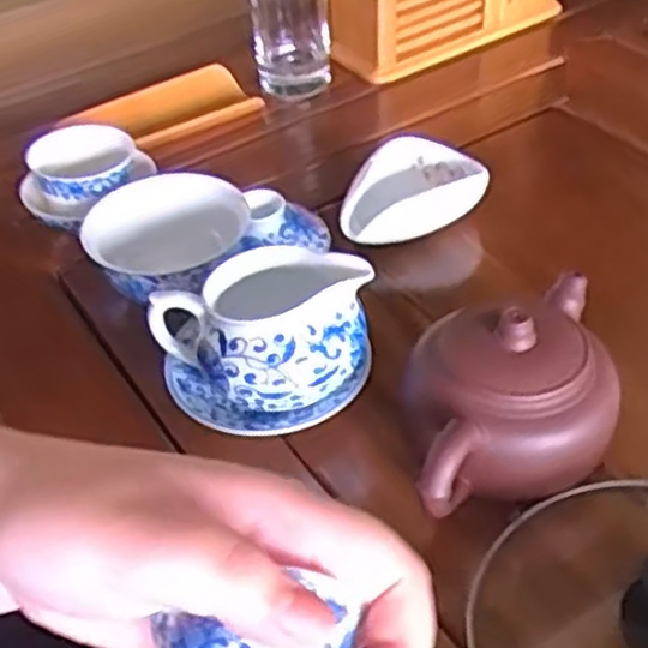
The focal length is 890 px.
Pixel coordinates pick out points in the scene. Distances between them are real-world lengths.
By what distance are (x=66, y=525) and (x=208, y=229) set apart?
313mm

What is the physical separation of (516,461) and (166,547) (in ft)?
0.66

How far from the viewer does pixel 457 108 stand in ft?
2.27

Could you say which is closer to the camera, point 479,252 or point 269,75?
point 479,252

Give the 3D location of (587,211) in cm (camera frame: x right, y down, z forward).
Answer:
(16.4, -7.0, 56.3)

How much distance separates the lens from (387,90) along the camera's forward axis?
70.8 cm

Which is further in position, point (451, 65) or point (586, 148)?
point (451, 65)

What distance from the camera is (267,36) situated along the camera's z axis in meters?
0.72

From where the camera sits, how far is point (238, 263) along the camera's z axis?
44.3 cm

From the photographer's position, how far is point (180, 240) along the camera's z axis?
1.746 ft

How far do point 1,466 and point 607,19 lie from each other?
2.256ft

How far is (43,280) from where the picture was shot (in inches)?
22.64

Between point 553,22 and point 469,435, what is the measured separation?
52.8 centimetres

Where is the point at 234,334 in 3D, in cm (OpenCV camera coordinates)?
(-4.1, 0.5, 40.7)

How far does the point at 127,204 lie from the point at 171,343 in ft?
0.40

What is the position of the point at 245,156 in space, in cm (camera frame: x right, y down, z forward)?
(-5.9, -12.4, 66.5)

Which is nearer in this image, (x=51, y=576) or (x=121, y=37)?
(x=51, y=576)

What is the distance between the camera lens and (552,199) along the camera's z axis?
57.5 centimetres

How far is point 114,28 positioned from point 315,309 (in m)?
0.69

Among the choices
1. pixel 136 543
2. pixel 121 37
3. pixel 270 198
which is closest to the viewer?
pixel 136 543

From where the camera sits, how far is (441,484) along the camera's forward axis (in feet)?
1.17

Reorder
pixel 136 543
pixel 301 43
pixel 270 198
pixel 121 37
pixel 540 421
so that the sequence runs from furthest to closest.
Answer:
pixel 121 37 > pixel 301 43 > pixel 270 198 > pixel 540 421 > pixel 136 543

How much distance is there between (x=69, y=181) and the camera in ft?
1.75
